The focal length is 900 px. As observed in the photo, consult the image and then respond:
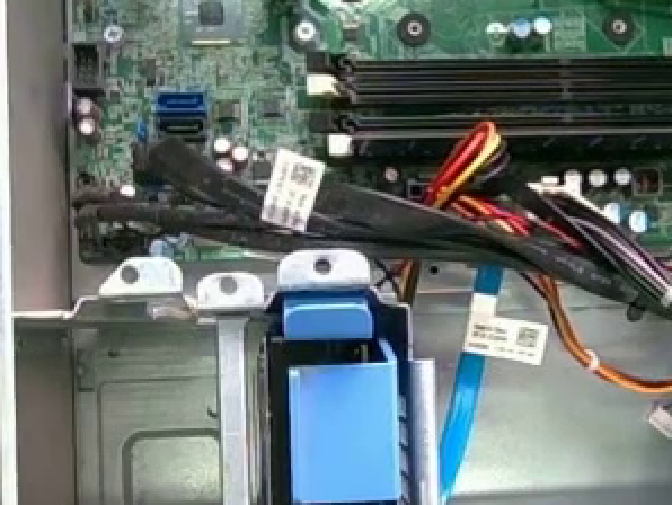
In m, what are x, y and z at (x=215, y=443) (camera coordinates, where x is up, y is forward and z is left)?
(-0.067, 0.314, 0.042)

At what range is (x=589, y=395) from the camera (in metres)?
0.329

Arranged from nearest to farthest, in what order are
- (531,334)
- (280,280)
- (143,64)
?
(280,280), (531,334), (143,64)

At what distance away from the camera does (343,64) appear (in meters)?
0.305

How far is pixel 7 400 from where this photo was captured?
0.155m

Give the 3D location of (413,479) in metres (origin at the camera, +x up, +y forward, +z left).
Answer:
(-0.045, 0.178, -0.016)

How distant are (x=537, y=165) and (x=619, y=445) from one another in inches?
4.27

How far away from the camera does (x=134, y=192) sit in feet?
0.966

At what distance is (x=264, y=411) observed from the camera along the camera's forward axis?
0.171 m

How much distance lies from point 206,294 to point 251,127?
0.155 m

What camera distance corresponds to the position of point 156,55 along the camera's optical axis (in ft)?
1.026

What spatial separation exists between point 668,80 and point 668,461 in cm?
13.9

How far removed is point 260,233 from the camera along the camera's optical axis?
0.817 ft

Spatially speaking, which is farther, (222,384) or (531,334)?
(531,334)

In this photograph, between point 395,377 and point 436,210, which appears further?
point 436,210

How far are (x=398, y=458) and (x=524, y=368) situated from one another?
0.171 metres

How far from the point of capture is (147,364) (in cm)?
31.5

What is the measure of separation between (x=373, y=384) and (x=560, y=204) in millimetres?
136

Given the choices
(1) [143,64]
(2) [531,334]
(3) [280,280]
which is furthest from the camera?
(1) [143,64]

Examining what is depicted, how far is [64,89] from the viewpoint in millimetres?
299

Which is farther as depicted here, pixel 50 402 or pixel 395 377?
pixel 50 402

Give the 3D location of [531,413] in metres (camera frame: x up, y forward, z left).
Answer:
(-0.060, 0.327, -0.072)

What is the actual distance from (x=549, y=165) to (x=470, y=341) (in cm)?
8.0
